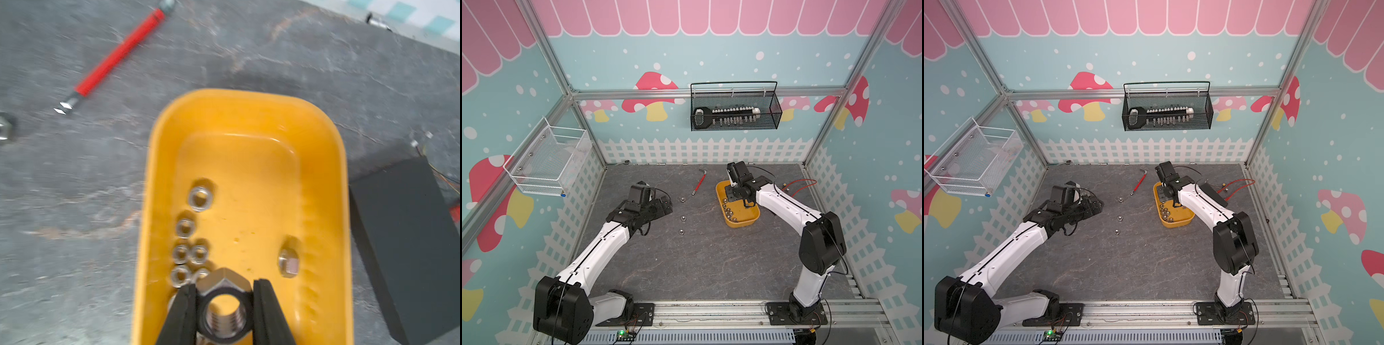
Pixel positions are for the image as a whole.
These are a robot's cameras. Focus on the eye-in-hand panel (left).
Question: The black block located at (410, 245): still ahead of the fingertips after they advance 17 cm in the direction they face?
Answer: No

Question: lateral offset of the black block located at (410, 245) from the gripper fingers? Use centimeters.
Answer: 19.4 cm right

